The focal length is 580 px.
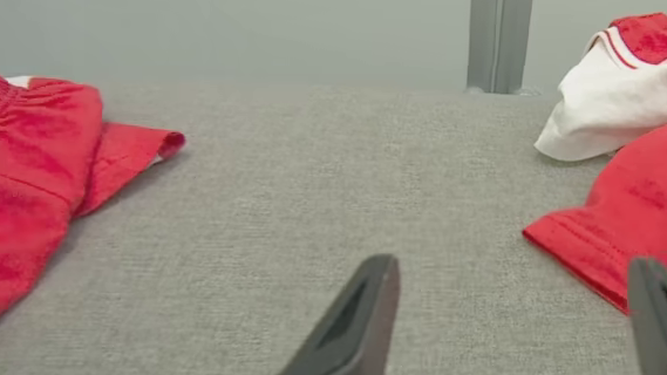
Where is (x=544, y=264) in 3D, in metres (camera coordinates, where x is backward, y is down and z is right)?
(-0.241, 0.033, 0.093)

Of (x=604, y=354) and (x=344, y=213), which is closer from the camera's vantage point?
(x=604, y=354)

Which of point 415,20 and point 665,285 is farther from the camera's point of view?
point 415,20

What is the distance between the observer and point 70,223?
0.978ft

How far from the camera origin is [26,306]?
0.25 meters

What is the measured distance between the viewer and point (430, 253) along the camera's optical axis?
25.6 cm

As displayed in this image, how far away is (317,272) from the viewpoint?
9.96 inches

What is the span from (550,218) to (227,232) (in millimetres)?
149

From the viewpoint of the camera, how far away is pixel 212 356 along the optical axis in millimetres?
221

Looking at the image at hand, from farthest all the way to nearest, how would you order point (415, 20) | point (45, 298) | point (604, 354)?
1. point (415, 20)
2. point (45, 298)
3. point (604, 354)

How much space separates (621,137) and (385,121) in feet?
0.49

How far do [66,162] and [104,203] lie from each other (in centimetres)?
2.4

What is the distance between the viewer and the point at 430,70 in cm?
75.8

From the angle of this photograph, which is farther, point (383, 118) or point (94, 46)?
point (94, 46)

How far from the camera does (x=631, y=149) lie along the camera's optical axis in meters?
0.26

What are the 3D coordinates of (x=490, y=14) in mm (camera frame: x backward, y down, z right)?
(-710, -219, 194)

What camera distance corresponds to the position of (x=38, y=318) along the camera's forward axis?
24.8 cm

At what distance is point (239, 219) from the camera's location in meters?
0.29

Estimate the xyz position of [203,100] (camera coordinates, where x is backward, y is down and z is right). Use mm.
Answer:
(-422, -57, -82)

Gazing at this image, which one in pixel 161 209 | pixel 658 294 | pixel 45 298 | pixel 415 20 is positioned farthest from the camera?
pixel 415 20

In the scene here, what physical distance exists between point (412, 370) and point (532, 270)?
76mm

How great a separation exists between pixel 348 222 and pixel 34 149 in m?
0.15

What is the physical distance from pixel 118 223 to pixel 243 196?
55 mm
